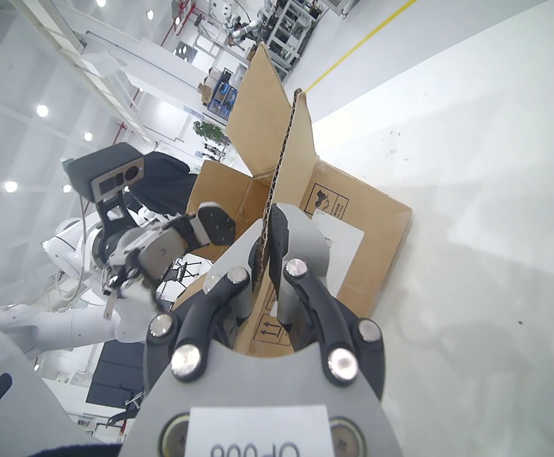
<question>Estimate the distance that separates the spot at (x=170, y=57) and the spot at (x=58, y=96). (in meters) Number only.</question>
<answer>3.07</answer>
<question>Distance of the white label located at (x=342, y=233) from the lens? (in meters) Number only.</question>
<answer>0.22</answer>
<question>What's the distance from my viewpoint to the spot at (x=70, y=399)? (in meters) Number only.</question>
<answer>4.83</answer>
